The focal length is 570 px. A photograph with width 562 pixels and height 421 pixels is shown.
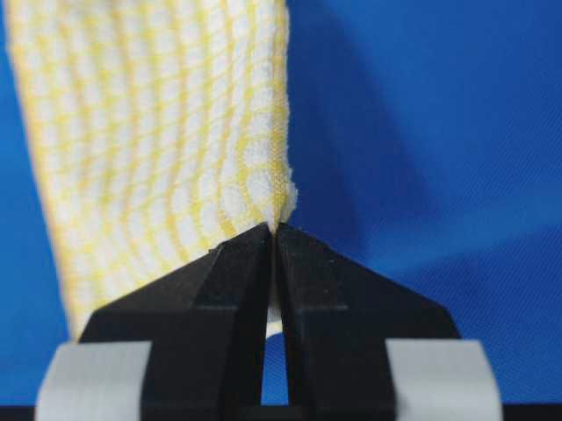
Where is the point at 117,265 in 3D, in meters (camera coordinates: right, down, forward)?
(-0.064, 0.019, 0.229)

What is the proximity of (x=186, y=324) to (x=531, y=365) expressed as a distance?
6.91 inches

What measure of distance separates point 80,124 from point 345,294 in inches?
7.66

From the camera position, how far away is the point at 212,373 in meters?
0.071

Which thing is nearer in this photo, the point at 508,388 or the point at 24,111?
the point at 508,388

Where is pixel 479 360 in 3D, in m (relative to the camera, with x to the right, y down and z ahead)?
(0.026, 0.018, 0.074)

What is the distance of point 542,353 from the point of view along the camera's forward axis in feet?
0.700

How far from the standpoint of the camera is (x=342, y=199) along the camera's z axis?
9.39 inches

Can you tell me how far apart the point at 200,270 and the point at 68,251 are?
0.154 metres

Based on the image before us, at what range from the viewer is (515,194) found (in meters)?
0.228

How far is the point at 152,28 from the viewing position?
0.250 meters

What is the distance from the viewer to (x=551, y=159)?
228mm

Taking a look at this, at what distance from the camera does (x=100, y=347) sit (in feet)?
0.246

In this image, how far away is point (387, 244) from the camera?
23.2cm

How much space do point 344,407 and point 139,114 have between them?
204 mm

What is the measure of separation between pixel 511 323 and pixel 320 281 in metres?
0.146

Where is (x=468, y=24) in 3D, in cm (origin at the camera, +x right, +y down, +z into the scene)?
(8.3, -8.4, 24.7)

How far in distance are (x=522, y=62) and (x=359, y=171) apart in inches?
3.23

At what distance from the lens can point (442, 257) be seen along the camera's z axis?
227 millimetres
